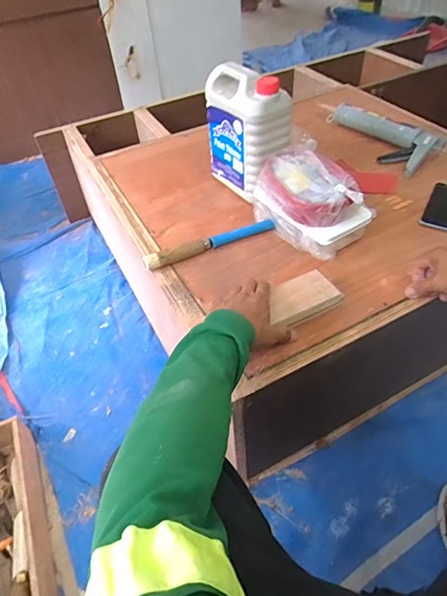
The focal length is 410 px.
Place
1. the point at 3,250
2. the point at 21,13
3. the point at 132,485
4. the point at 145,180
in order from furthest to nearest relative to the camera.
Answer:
the point at 21,13 → the point at 3,250 → the point at 145,180 → the point at 132,485

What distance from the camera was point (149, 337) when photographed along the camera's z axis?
107.2 centimetres

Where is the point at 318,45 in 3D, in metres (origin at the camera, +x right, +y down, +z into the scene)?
(0.534, -1.421, 2.333)

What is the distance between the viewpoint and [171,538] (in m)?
0.262

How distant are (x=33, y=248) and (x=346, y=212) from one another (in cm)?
102.6

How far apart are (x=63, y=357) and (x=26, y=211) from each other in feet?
2.384

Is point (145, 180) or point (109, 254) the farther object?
point (109, 254)

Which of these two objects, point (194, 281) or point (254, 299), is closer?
point (254, 299)

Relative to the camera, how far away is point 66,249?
1337 mm

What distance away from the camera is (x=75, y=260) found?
1.302m

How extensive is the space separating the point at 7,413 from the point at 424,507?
88.3 cm

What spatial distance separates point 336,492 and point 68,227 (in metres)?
1.139

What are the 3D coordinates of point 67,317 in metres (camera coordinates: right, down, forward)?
(-0.431, 0.055, 1.144)

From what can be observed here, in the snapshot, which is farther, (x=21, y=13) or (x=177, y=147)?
(x=21, y=13)

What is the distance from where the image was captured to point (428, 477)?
798mm

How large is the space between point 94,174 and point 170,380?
0.760 meters

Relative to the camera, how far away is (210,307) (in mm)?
656

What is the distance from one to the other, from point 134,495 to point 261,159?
65.1 cm

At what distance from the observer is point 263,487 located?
804 millimetres

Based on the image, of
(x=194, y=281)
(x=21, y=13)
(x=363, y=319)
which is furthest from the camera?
(x=21, y=13)

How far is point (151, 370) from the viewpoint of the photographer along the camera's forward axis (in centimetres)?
100.5

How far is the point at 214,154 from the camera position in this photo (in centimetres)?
90.1

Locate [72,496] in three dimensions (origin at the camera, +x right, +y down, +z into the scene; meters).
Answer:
(-0.295, 0.388, 0.812)
